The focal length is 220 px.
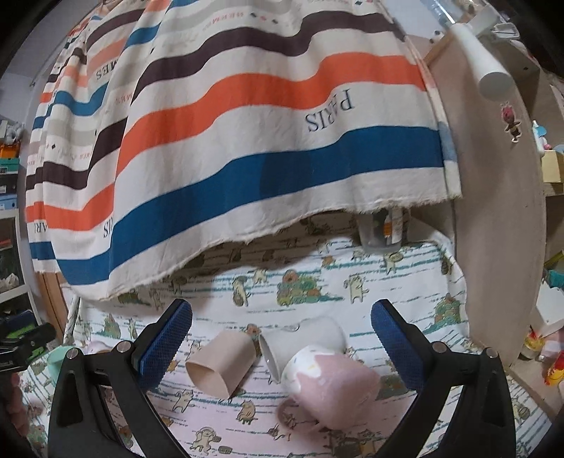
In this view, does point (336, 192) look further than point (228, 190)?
Yes

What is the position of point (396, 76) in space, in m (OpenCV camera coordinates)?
(0.180, -0.254, 0.234)

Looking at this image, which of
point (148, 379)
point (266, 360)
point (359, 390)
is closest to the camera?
point (148, 379)

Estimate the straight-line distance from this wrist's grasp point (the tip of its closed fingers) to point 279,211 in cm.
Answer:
19.1

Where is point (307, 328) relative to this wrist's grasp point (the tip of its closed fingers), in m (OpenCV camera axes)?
(0.036, 0.095, 0.165)

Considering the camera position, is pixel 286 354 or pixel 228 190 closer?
pixel 286 354

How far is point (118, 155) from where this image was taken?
34.4 cm

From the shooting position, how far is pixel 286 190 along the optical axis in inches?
12.42

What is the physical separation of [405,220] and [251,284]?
332 millimetres

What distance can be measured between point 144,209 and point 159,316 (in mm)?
256

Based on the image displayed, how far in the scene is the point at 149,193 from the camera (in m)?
0.269

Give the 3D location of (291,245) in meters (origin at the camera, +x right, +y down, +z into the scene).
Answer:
(0.020, 0.016, 0.450)

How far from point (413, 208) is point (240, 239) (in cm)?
38.4

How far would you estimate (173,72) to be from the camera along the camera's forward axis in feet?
0.876

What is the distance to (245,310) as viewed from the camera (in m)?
0.369

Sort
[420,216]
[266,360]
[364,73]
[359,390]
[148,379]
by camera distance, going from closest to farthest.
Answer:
[148,379] < [359,390] < [364,73] < [266,360] < [420,216]

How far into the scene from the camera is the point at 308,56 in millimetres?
303

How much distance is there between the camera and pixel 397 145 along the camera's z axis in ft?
0.828

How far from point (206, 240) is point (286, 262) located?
0.480 ft

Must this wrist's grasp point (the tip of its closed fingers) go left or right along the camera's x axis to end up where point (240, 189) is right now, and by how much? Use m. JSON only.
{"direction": "left", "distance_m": 0.057}

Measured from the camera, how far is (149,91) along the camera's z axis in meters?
0.254

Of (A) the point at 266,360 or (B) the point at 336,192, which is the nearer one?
(A) the point at 266,360

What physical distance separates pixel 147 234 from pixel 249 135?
0.203 m

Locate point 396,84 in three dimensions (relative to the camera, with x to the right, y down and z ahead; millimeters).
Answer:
(176, -237, 237)

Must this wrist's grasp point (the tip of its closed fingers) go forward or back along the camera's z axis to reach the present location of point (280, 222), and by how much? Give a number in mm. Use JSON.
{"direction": "forward", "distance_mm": 177}

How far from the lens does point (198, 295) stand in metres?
0.377

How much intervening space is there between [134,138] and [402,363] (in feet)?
1.323
